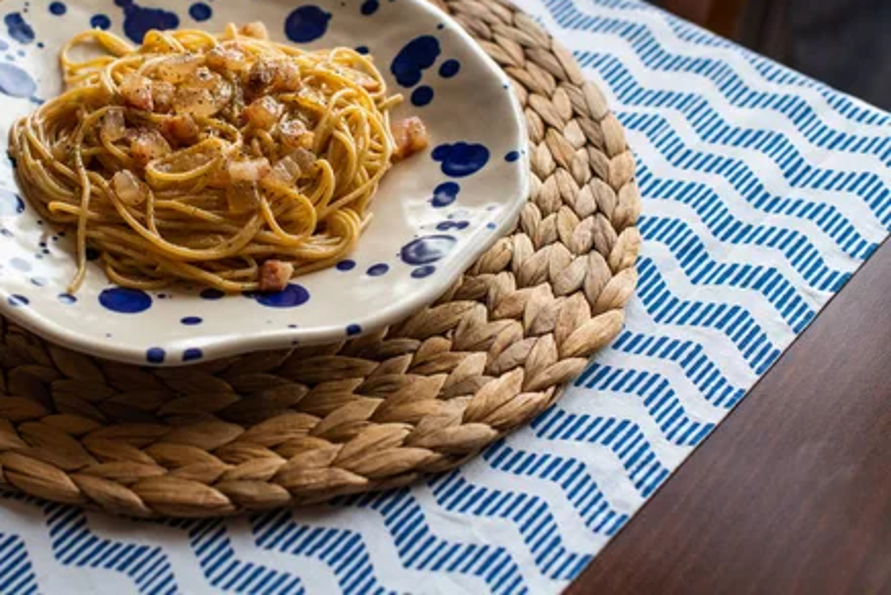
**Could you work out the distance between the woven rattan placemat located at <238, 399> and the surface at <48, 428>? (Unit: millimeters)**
Roughly 76mm in a straight line.

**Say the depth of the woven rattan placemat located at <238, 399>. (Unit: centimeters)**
Somewhere near 81.8cm.

